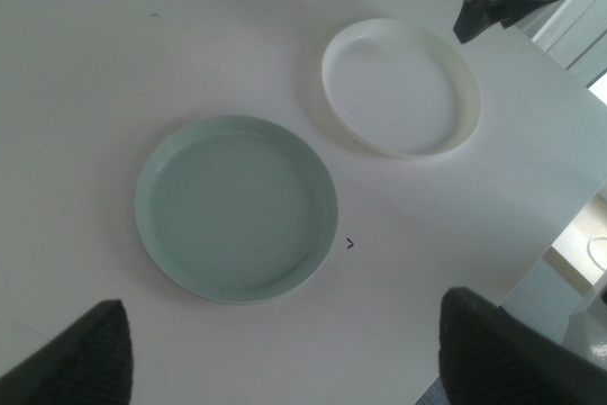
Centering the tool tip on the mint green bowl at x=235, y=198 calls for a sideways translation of 3.9 centimetres to the left.
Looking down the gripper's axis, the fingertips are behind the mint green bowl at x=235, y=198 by 36.7 centimetres.
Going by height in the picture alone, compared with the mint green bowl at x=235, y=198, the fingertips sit lower.
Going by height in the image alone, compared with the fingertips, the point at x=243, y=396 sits lower.
